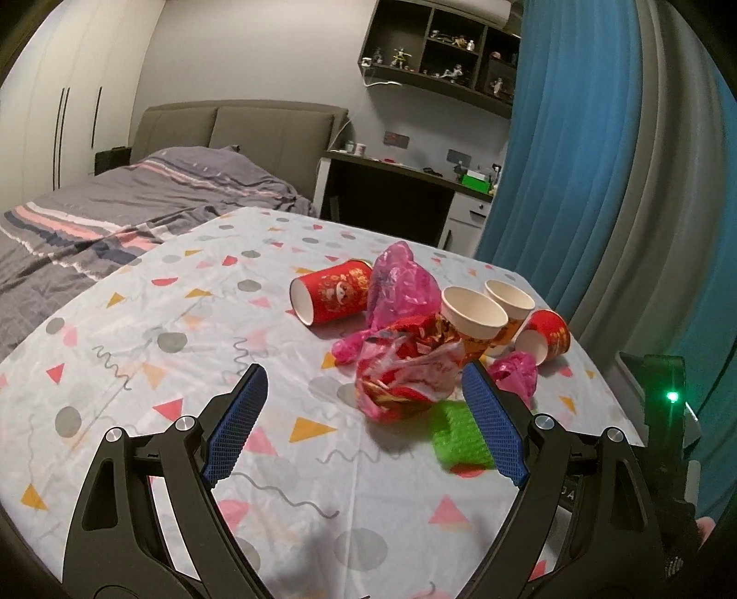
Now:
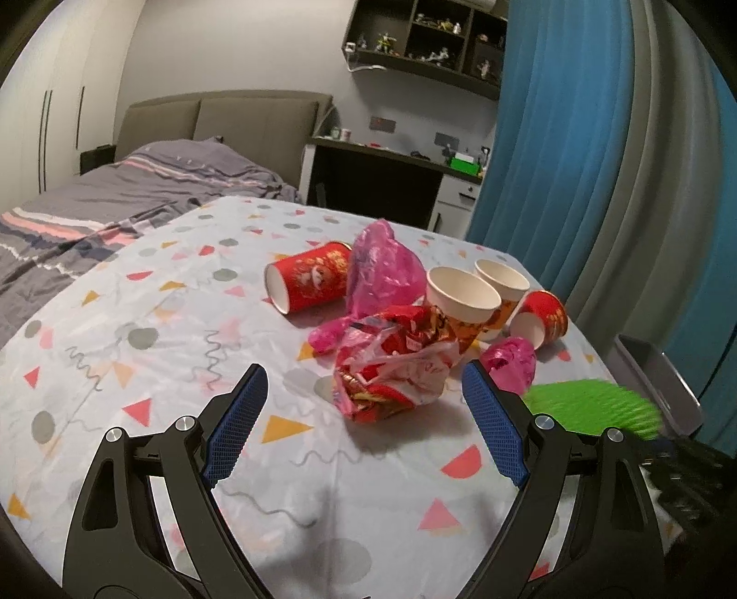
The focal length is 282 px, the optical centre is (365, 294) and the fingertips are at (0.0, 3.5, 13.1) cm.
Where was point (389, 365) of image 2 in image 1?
[405, 369]
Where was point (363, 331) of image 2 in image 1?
[378, 344]
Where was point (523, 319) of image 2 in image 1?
[528, 336]
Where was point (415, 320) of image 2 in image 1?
[423, 327]
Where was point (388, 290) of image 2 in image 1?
[407, 308]
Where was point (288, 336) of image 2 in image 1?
[312, 346]
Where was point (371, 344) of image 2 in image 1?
[387, 353]
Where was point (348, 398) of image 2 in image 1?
[371, 401]
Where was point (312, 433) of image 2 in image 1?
[336, 435]
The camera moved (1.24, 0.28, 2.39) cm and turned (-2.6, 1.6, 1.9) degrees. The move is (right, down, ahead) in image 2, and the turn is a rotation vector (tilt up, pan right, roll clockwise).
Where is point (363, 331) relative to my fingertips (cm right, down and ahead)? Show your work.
In image 1: (378, 344)
Lens distortion: small
Without the rotation = (378, 344) rotated by (2.6, -1.6, -1.9) degrees = (371, 331)
Parallax in x = 371 − 363 = 8 px, too small to triangulate
Depth by eye ≈ 17.3 cm
Right of the camera = (x − centre x) × depth / focal length = (363 − 365) × 17.3 / 282 = -0.1 cm
Down from the camera = (y − centre y) × depth / focal length = (331 − 294) × 17.3 / 282 = 2.3 cm
Offset = (right, down, depth) − fingertips = (-0.1, 2.3, 17.3) − (0.0, 3.5, 13.1) = (-0.1, -1.2, 4.2) cm
Is that point where the fingertips would close? no
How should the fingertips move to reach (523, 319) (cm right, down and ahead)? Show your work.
In image 1: (528, 336)
Lens distortion: too large to triangulate
Depth by eye ≈ 30.9 cm
Right of the camera ≈ 19.8 cm
Down from the camera ≈ 3.1 cm
Offset = (right, down, depth) − fingertips = (19.8, 3.1, 30.9) − (0.0, 3.5, 13.1) = (19.8, -0.4, 17.8) cm
Is that point where the fingertips would close? no
